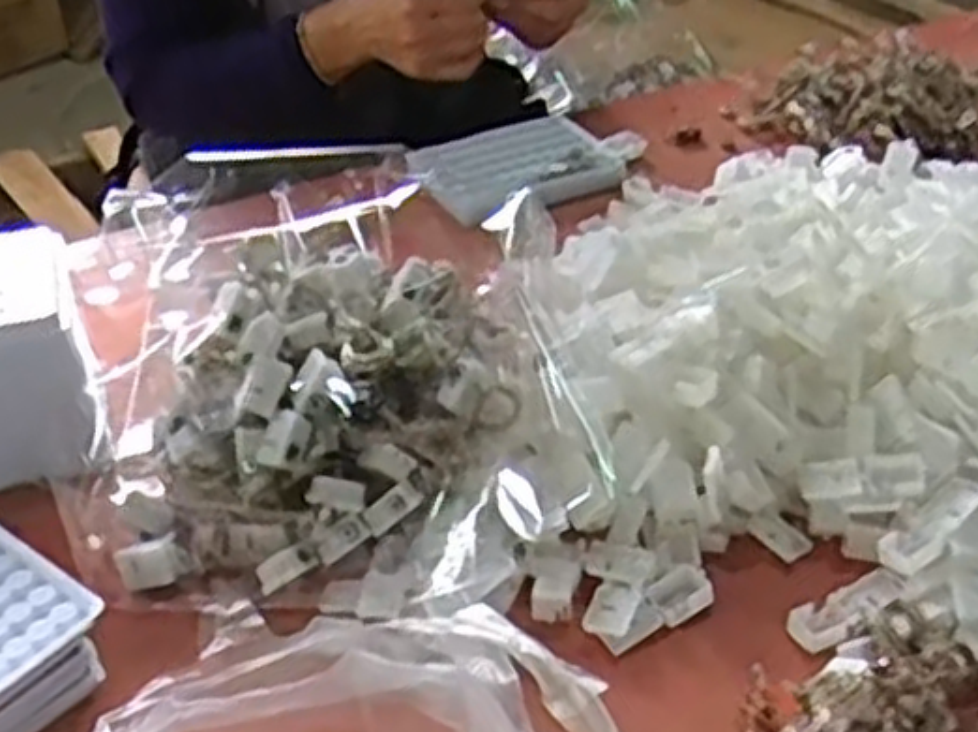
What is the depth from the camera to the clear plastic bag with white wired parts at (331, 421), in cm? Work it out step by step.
Edges: (53, 483), (601, 483)
True span across the line of sight ~ 25.6 cm
Span in pixels = 601 - 53 = 548 px
Focal length ~ 1250 px
Distance = focal length * true span / span in pixels = 1250 * 25.6 / 548 = 58.4 cm
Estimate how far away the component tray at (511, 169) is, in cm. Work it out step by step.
Edges: (426, 190), (607, 144)
True span across the line of sight ~ 12.9 cm
Span in pixels = sqrt((607 - 426)**2 + (190 - 144)**2) = 187 px
Distance = focal length * true span / span in pixels = 1250 * 12.9 / 187 = 86.2 cm
